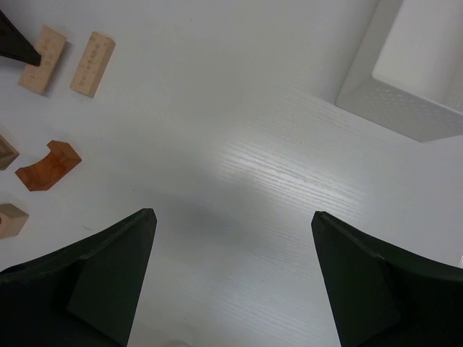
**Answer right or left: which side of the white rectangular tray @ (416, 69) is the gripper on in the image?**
Left

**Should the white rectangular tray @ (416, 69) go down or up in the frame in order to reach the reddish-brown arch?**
Down

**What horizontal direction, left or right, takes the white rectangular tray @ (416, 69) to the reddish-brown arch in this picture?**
Left

